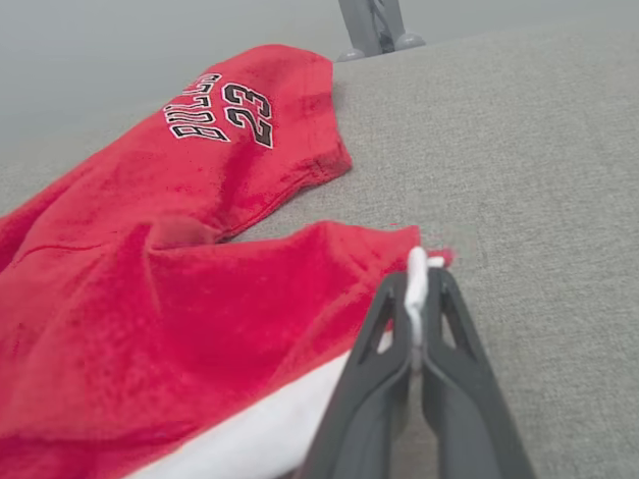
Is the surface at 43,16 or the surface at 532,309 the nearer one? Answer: the surface at 532,309
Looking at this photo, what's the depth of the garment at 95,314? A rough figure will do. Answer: 7 in
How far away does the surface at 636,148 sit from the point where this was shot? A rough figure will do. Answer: 8 in
